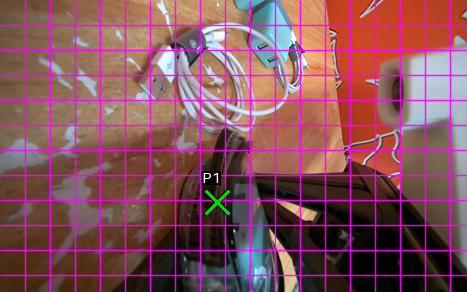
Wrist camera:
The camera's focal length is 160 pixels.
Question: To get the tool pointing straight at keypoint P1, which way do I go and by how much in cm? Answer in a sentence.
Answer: That's 0.8 centimetres left and 3.4 centimetres up.

